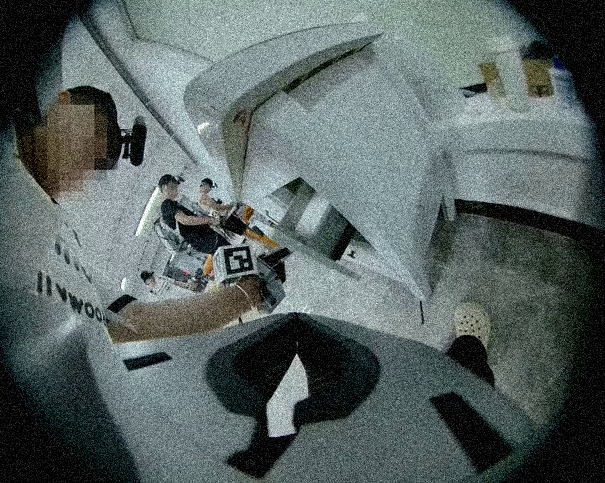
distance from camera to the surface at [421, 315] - 42.7 cm
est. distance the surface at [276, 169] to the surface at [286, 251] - 18.1 cm
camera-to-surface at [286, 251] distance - 32.7 cm
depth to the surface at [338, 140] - 15.6 cm
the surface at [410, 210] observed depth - 28.3 cm
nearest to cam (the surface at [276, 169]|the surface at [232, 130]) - the surface at [232, 130]
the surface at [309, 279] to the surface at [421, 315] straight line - 78.1 cm
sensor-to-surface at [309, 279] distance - 109.3 cm
